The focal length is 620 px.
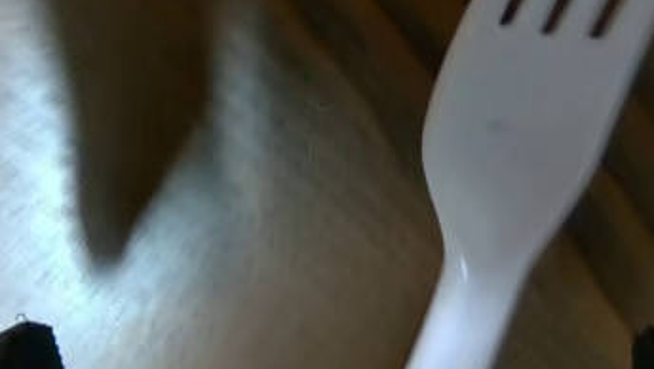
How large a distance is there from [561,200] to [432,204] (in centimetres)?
2.0

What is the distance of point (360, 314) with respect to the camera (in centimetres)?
11.1

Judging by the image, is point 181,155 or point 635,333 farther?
point 635,333

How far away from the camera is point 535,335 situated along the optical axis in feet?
0.373

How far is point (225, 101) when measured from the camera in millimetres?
87

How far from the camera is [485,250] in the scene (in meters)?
0.100

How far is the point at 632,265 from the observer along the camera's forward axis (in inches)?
4.08

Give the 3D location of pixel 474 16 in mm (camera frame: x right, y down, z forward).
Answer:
(19, -22, 79)

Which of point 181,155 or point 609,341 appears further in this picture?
point 609,341

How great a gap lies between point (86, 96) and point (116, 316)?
0.043 meters

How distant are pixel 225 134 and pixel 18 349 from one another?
4.2 cm

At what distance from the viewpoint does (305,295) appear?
10.8 cm

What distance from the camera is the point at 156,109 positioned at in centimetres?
8.8

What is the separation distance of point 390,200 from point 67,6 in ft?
0.176

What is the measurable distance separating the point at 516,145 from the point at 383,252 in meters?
0.028

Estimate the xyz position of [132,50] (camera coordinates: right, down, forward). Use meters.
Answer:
(-0.026, -0.018, 0.083)

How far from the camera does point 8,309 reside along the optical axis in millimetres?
109

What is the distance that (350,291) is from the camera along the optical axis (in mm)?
107

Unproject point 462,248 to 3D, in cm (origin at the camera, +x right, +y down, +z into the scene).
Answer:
(2.2, 1.0, 10.0)

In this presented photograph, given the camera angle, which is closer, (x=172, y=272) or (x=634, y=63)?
(x=634, y=63)
